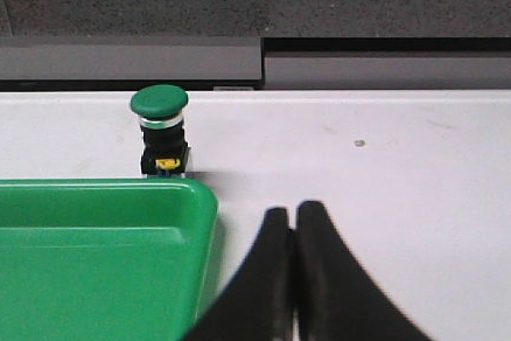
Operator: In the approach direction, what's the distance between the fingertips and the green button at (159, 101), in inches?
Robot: 10.1
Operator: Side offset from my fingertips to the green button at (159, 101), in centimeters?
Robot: left by 9.2
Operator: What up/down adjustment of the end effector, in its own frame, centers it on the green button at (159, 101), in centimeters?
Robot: down by 7.0
